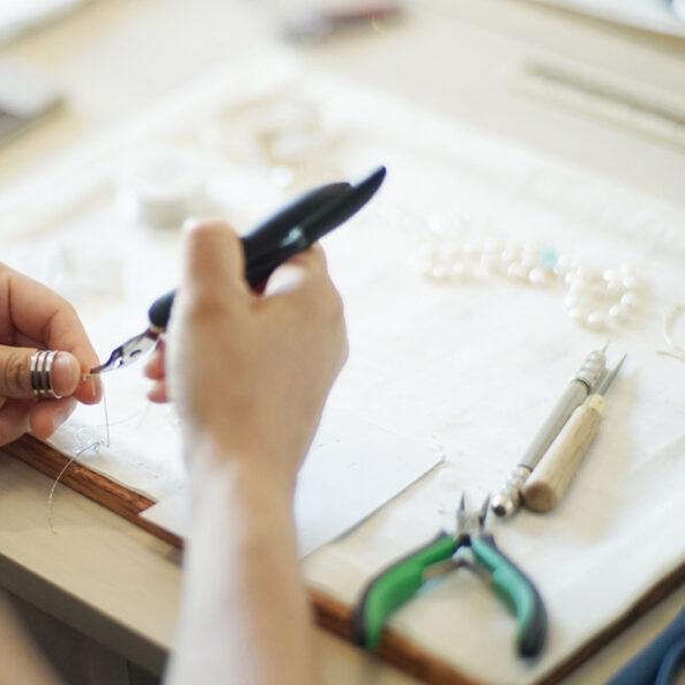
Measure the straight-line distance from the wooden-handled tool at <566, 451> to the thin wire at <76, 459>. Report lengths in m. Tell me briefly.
Somewhere around 0.25 meters.
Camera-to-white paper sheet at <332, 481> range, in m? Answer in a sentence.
The depth is 0.90 meters.
